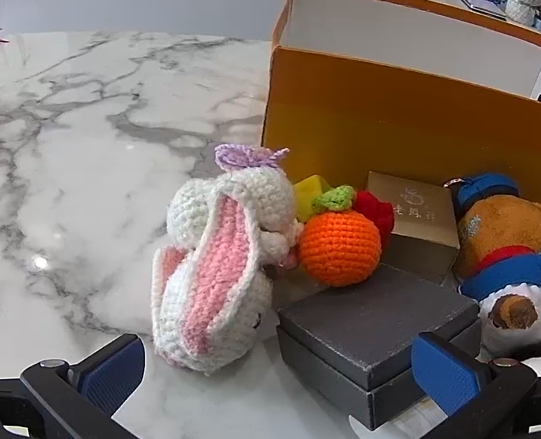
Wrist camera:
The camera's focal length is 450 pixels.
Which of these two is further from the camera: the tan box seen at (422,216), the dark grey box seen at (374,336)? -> the tan box
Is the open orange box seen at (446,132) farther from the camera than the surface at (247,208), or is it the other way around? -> the open orange box seen at (446,132)
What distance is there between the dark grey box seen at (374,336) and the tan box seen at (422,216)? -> roughly 10 cm
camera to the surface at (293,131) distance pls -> roughly 28 cm
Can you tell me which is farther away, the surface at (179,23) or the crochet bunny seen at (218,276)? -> the surface at (179,23)
